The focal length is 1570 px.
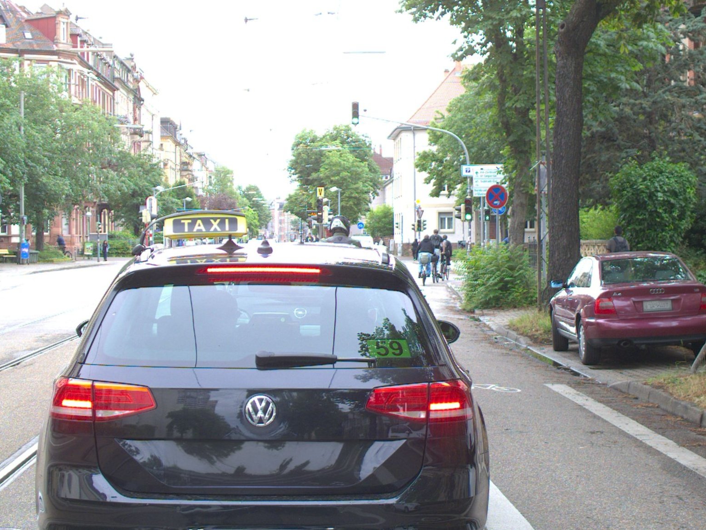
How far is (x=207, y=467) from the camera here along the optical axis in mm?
5569

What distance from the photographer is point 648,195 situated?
37.2m

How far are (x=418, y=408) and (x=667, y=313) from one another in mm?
14221

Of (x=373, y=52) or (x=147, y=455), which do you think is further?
(x=373, y=52)

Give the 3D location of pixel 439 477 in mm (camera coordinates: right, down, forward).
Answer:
(306, 747, 5553)

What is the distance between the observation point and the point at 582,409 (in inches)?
587

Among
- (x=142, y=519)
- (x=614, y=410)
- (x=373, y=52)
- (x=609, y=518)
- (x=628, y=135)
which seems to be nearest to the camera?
(x=142, y=519)

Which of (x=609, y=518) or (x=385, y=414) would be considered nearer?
(x=385, y=414)

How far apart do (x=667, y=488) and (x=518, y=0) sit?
84.3ft

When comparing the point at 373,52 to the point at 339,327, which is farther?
the point at 373,52

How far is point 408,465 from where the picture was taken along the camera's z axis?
5576 millimetres

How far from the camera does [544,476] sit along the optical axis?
1035 centimetres

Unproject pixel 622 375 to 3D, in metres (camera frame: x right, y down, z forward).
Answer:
(3.24, 1.32, 18.93)

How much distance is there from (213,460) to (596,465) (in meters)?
6.06

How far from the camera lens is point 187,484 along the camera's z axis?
17.4 ft

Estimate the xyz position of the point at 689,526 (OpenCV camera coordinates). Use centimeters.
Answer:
(186, 144, 875)

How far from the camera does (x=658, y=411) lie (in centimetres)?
1486

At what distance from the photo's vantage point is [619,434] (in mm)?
13000

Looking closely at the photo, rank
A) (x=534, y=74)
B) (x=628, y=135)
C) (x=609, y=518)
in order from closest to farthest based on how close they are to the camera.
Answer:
(x=609, y=518) → (x=534, y=74) → (x=628, y=135)

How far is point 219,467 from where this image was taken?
5.58m

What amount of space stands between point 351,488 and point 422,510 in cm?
27

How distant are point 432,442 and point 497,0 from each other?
31.0m

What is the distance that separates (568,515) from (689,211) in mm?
29050
